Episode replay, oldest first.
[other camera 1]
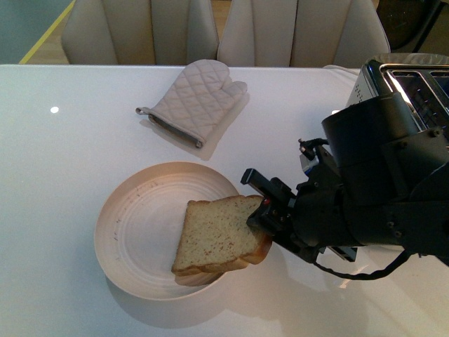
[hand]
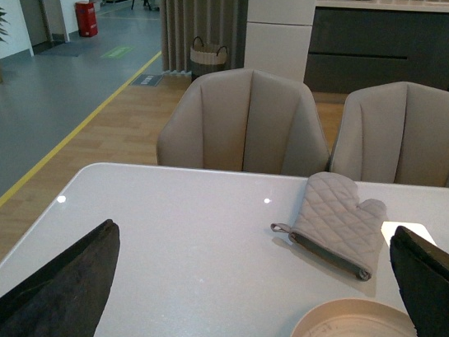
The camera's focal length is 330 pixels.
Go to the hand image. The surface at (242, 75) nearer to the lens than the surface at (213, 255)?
no
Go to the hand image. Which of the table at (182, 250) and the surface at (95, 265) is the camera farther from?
table at (182, 250)
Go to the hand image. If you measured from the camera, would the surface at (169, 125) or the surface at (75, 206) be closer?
surface at (75, 206)
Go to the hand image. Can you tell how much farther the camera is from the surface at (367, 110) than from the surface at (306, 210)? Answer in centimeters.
24.7
